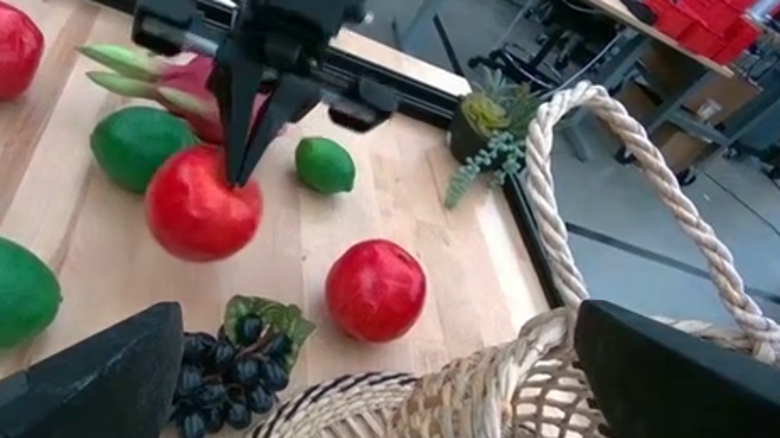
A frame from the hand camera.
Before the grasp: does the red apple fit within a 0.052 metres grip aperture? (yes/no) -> No
